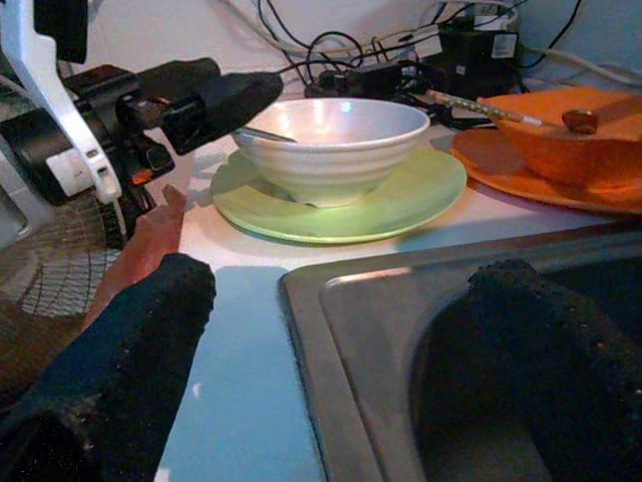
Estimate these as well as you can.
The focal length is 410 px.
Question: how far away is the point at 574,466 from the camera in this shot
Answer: 67 mm

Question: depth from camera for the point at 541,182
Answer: 362 mm

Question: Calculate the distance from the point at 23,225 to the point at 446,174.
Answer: 300 mm

